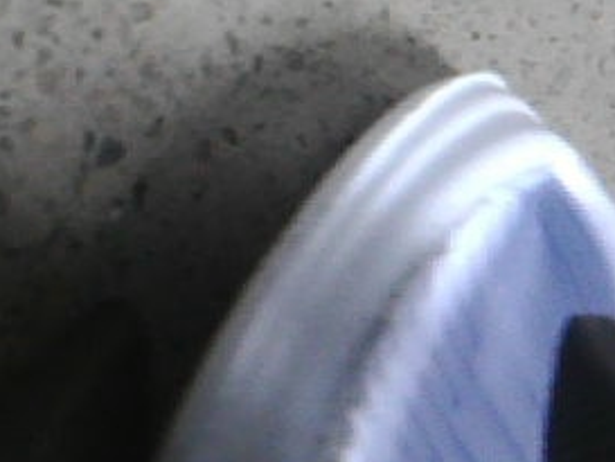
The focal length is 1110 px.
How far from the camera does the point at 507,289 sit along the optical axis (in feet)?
0.454

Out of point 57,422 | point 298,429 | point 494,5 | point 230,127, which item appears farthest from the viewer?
point 494,5

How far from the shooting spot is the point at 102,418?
9.8cm

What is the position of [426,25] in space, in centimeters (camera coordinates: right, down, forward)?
(1.8, -3.1, 16.5)

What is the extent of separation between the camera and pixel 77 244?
0.123m

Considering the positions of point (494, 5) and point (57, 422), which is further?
point (494, 5)

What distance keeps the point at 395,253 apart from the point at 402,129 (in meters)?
0.018

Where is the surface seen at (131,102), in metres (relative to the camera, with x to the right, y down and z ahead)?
(-0.020, -0.014, 0.124)

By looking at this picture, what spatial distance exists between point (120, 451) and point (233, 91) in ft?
0.158

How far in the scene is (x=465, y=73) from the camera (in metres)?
0.176

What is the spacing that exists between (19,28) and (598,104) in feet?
0.441

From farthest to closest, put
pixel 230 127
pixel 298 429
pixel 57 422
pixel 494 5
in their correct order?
pixel 494 5 > pixel 230 127 > pixel 298 429 > pixel 57 422

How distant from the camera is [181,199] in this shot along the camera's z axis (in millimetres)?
133

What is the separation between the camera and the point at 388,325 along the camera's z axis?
0.124 m

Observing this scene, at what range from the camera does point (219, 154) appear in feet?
0.448

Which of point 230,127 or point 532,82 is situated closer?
point 230,127

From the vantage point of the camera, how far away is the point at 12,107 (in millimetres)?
112

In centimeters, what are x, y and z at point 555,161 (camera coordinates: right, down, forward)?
(3.4, -0.9, 14.9)

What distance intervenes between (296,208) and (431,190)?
2.6 centimetres

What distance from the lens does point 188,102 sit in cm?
13.1

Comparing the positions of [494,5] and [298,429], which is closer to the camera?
[298,429]

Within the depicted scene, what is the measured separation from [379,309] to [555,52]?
92 mm

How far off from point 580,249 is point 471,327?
0.084 feet
